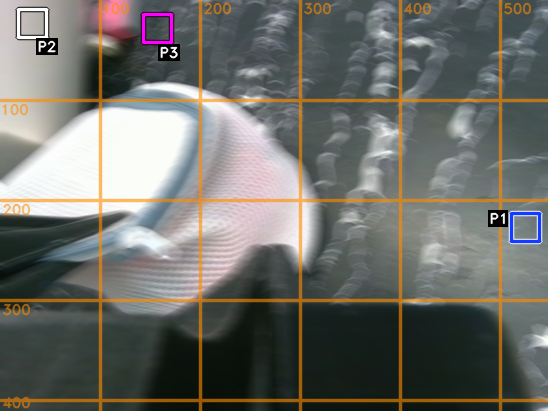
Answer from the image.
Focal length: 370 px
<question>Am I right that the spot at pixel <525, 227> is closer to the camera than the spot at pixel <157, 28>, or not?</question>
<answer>yes</answer>
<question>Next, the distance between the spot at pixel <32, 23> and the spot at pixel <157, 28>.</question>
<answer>~0.139 metres</answer>
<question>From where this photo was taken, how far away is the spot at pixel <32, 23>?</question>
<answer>~0.286 metres</answer>
